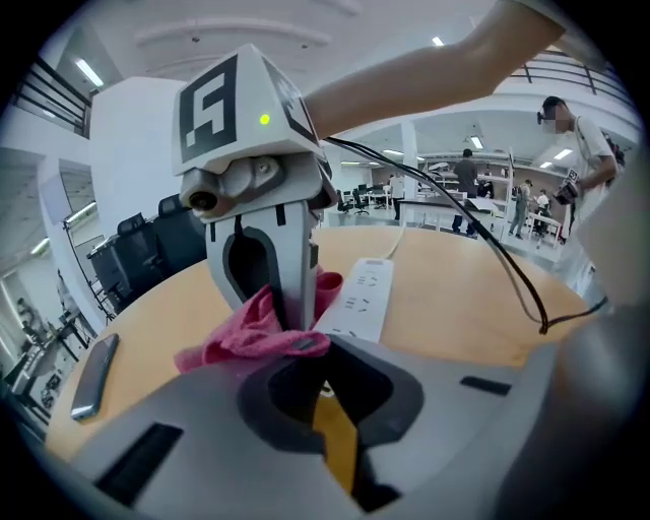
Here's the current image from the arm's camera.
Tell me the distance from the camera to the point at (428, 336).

13.5 cm

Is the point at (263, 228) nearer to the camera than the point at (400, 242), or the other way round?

The point at (263, 228)

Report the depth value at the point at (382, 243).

39.1 cm

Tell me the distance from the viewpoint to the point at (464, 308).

15.5 cm

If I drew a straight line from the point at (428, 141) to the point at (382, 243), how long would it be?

639.1 cm

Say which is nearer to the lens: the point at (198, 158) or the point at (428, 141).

The point at (198, 158)

